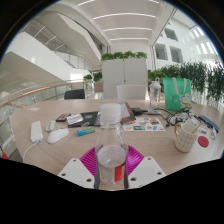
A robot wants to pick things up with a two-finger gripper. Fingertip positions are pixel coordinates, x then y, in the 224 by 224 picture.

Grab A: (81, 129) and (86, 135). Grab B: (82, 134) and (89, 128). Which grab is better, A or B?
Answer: A

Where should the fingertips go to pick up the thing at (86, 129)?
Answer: [[85, 127], [91, 134]]

